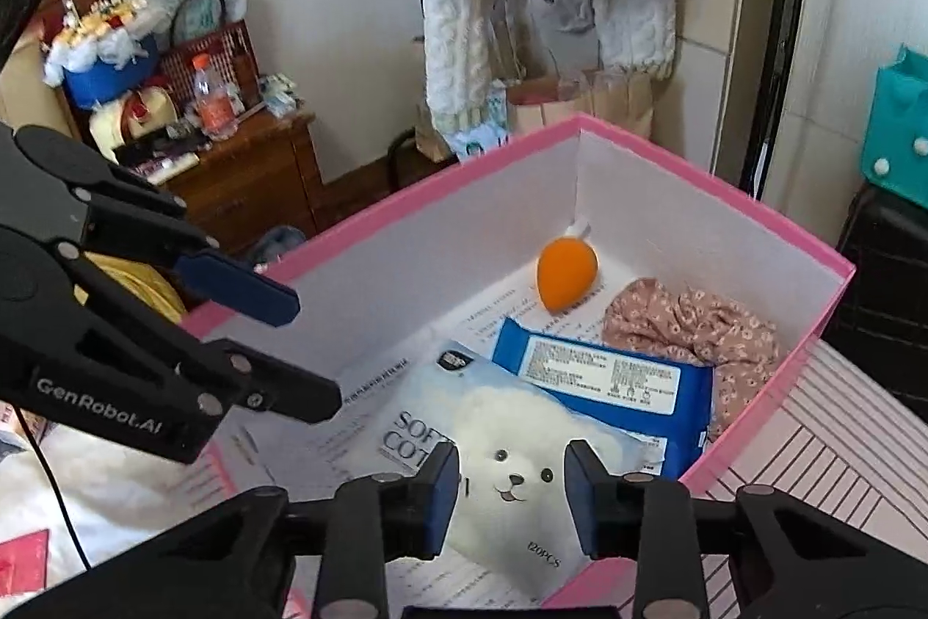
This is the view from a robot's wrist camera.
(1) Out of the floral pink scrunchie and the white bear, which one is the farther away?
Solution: the floral pink scrunchie
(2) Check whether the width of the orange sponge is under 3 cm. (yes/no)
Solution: no
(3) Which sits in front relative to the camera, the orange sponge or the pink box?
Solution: the pink box
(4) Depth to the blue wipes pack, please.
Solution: 30.8 cm
